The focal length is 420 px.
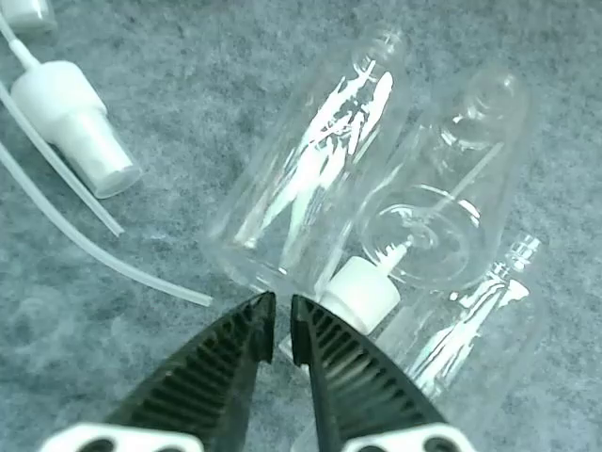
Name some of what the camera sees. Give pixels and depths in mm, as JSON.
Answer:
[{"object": "bottles", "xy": [320, 179], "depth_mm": 160}]

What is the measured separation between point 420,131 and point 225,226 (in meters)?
0.093

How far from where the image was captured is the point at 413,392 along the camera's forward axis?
8.7cm

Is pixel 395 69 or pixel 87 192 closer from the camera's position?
pixel 87 192

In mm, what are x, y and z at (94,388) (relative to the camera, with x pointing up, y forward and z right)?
(-47, 123, -63)

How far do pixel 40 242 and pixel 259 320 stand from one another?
75mm

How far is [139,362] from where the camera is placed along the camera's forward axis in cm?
12.9

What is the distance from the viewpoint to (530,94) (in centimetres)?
20.7

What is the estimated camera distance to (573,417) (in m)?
0.163

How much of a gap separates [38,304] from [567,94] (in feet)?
0.801

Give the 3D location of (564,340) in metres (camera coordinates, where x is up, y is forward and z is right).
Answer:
(-0.046, 0.171, 0.101)

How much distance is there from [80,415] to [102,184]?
0.070 metres

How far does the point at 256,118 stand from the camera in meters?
0.162

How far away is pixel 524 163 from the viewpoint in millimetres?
192

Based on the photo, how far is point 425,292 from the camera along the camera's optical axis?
16.0 centimetres

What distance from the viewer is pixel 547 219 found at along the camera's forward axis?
187mm

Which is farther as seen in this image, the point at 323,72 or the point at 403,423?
the point at 323,72

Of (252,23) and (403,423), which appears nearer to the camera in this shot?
(403,423)
